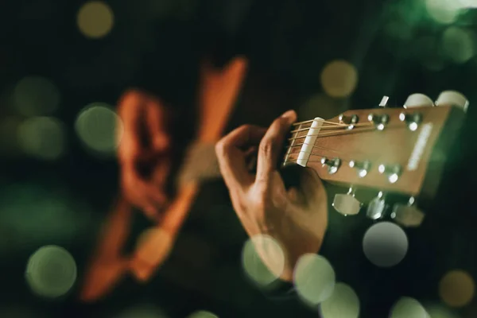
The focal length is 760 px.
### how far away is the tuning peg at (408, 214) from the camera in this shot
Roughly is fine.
Seen from the camera, the tuning peg at (408, 214) lies at a depth of 32in.

